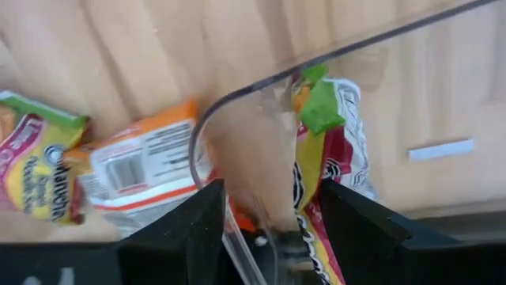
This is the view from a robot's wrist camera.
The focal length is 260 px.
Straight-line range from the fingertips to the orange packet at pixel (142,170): 5 inches.
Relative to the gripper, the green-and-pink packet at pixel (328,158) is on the right.
